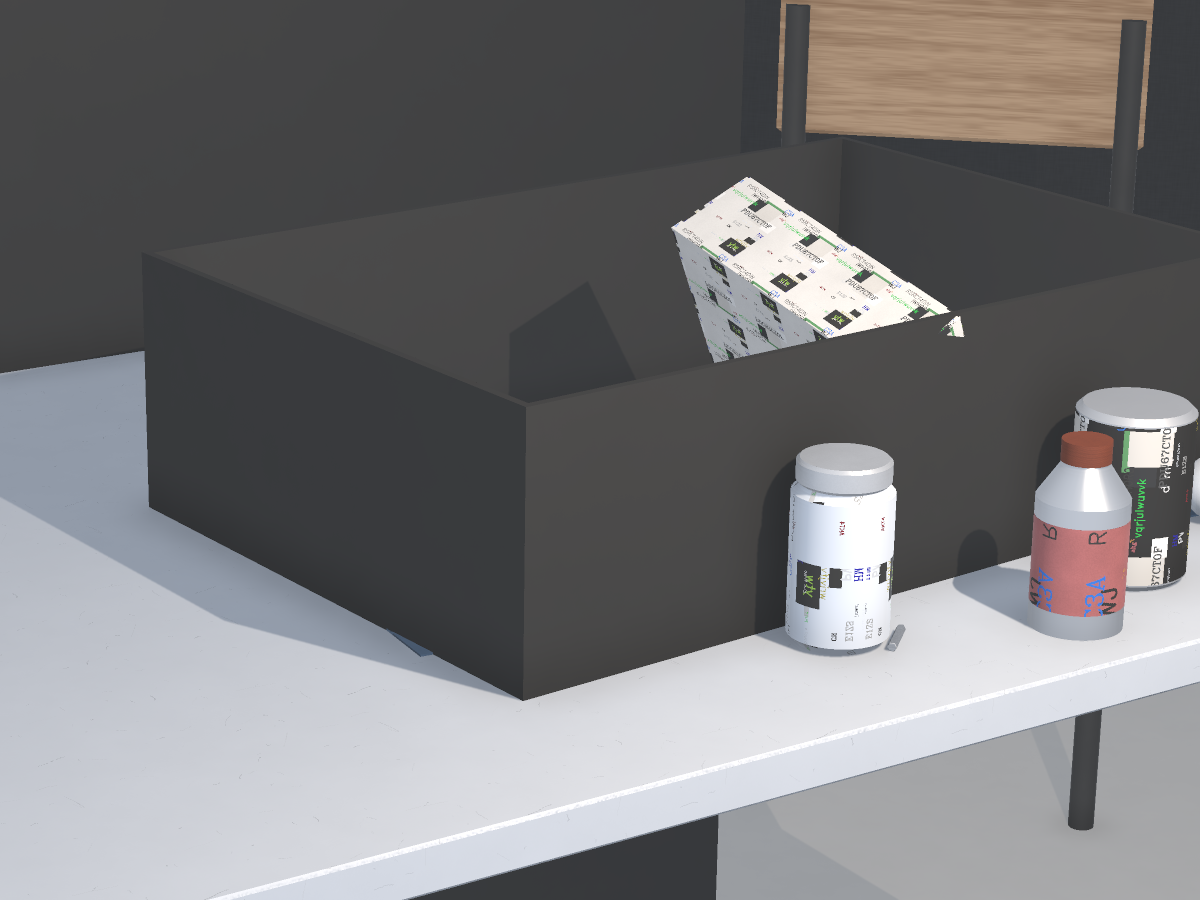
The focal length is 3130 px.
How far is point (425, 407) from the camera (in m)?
1.750
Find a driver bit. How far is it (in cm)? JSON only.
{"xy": [896, 637], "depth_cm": 181.4}
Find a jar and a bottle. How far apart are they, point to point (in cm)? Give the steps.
Jar: pixel (841, 549), depth: about 177.3 cm
Bottle: pixel (1080, 543), depth: about 181.0 cm
Offset across the image: about 14.1 cm
Depth offset = 181.0 - 177.3 = 3.7 cm
Distance = sqrt(offset across the image^2 + depth offset^2) = sqrt(14.1^2 + 3.7^2) = 14.6 cm
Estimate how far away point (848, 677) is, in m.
1.768
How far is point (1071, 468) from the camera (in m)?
1.813
